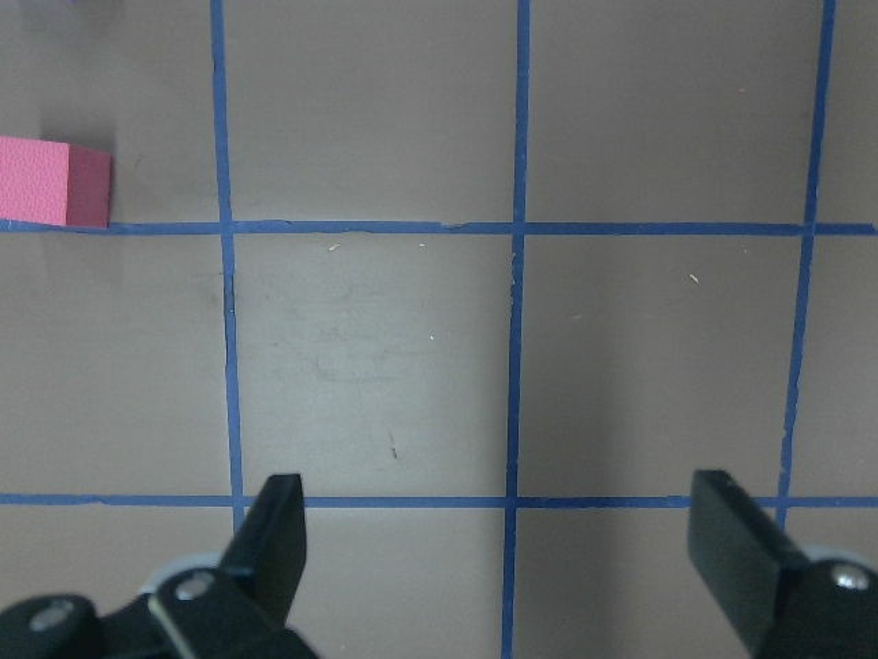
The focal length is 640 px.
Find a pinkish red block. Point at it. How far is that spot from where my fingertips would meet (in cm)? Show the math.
Where the fingertips would meet: pixel (496, 483), depth ~ 15.9 cm
Pinkish red block: pixel (52, 181), depth ~ 46.1 cm
Forward = object depth - fingertip depth = 46.1 - 15.9 = 30.2 cm
Right of the fingertips ~ -29.8 cm
Down from the fingertips ~ -14.4 cm
Distance = sqrt(forward**2 + right**2 + down**2) = sqrt(30.2**2 + (-29.8)**2 + (-14.4)**2) = 44.8 cm
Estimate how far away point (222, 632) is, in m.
0.086
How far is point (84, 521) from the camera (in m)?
0.564
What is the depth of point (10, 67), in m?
0.504
